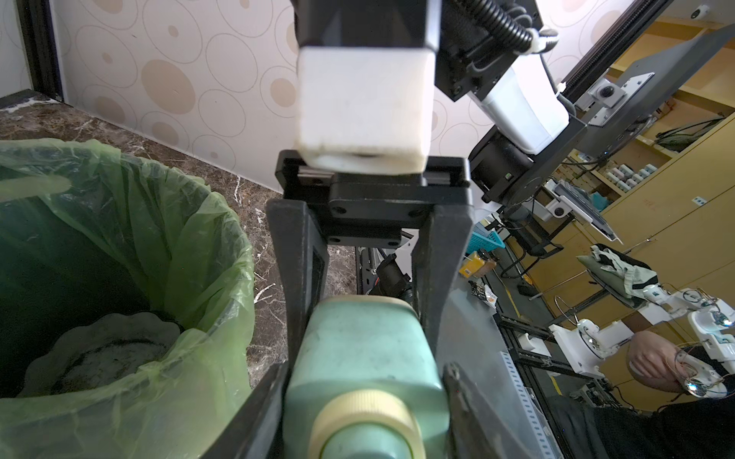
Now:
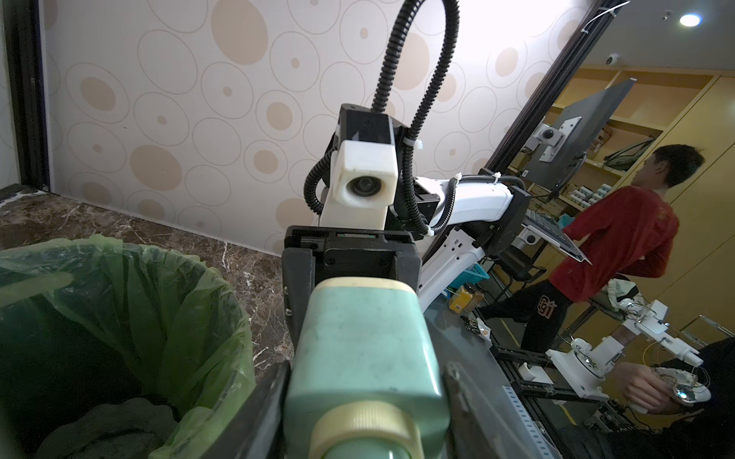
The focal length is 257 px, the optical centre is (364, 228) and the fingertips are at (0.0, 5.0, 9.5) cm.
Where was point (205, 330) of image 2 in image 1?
[208, 256]
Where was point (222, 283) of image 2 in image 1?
[226, 210]
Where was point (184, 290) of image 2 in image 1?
[187, 213]
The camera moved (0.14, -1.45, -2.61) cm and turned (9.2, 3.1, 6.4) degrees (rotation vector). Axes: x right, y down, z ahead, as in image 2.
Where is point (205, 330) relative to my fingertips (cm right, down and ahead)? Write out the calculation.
Match in image 1: (208, 256)
Lens distortion: small
With the camera's turn undone = (208, 256) rotated by (-9.2, -3.1, -6.4) degrees = (189, 320)
Disparity in x = 189 - 205 = -16 px
Pixels from centre = 189 - 364 = -175 px
Depth = (focal length · move right - pixels from centre · move ahead) / disparity = (257 · 0.14 - (-175) · (-2.61)) / (-16) = (35.98 - 456.75) / (-16) = -420.77 / (-16) = 26.3 cm
Right of the camera ≈ -16.3 cm
Down from the camera ≈ 9.8 cm
Offset = (right, down, depth) - fingertips = (-16.3, 9.8, 26.3) - (0.0, 5.0, 9.5) = (-16.3, 4.8, 16.8) cm
Would closing now pinch that exact spot? no
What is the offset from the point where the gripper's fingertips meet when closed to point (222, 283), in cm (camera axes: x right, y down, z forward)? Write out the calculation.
Match in image 1: (226, 210)
Lens distortion: small, but non-square pixels can throw off triangulation
Depth by eye ≈ 25.5 cm
Right of the camera ≈ -14.1 cm
Down from the camera ≈ 5.1 cm
Offset = (right, down, depth) - fingertips = (-14.1, 5.1, 25.5) - (0.0, 5.0, 9.5) = (-14.1, 0.1, 16.0) cm
Would closing now pinch that exact spot? no
